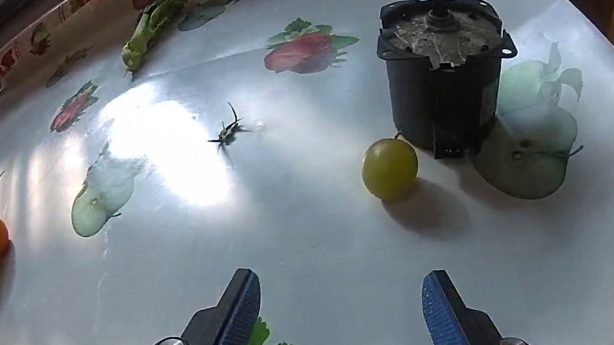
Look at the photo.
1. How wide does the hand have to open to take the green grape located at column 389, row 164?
Close to 1.0 in.
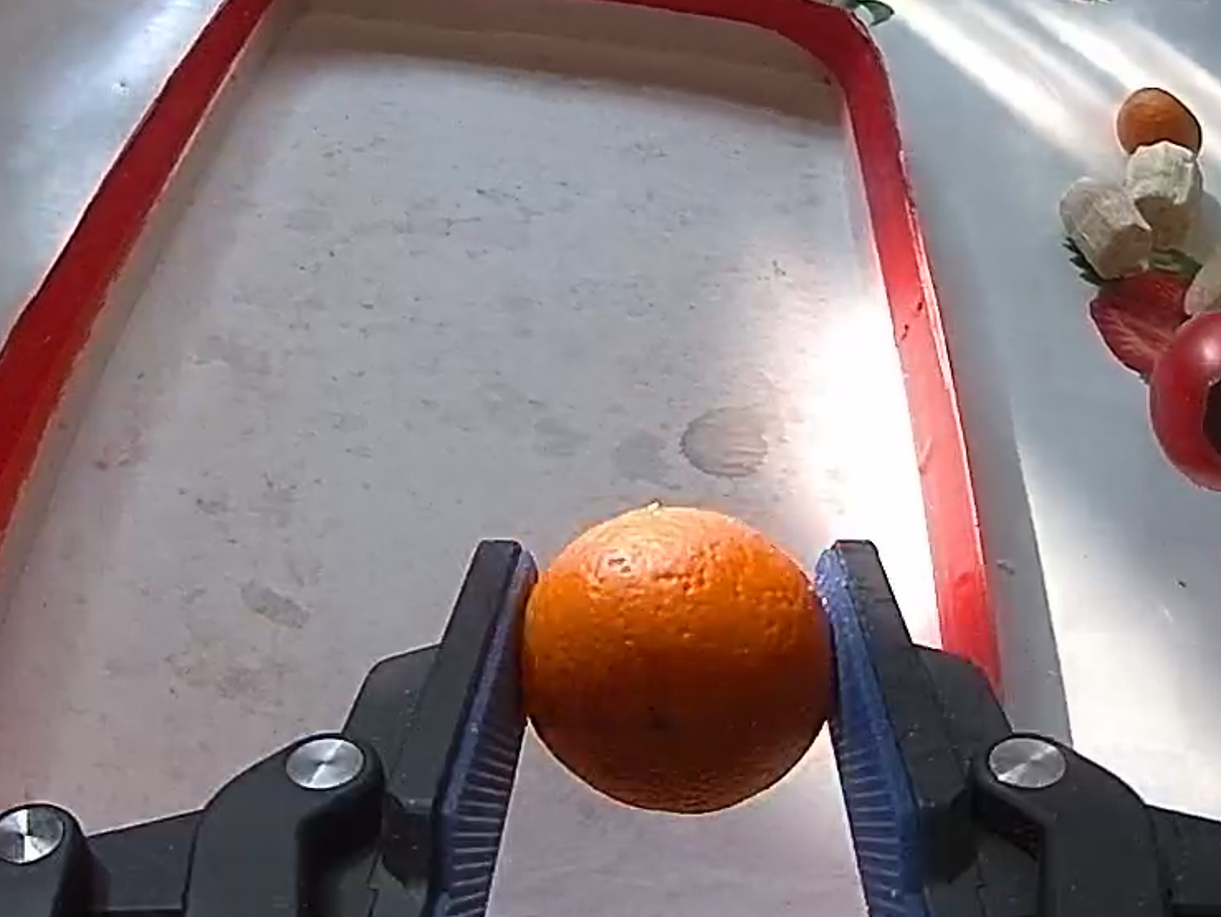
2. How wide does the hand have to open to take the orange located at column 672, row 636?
Close to 1.3 in.
